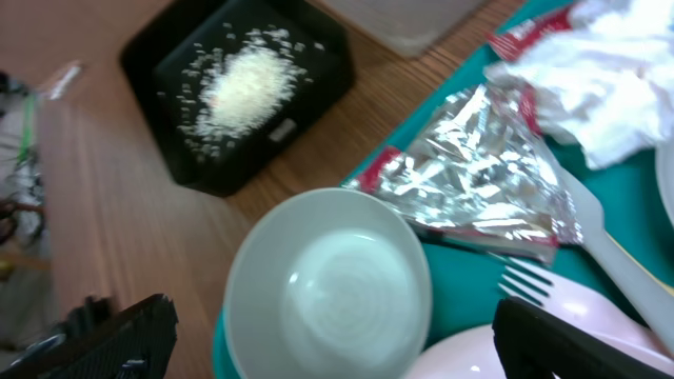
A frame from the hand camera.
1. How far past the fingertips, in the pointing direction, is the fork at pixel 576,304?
2.4 in
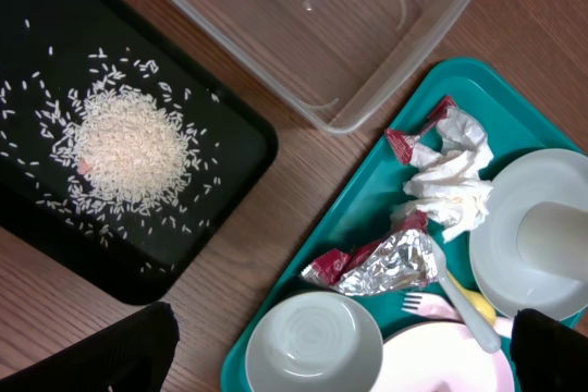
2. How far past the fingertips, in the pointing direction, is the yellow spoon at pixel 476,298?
8.2 in
